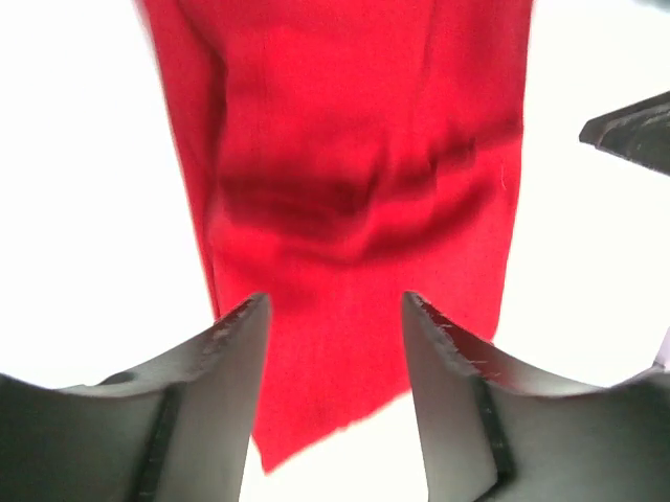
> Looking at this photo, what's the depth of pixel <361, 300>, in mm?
Roughly 261mm.
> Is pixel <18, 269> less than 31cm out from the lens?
Yes
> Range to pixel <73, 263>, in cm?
Approximately 18.0cm.
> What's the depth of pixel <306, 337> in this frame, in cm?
Depth: 25.2cm.
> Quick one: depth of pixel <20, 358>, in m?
Somewhere near 0.180m.
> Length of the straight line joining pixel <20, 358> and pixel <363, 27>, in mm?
About 225mm.
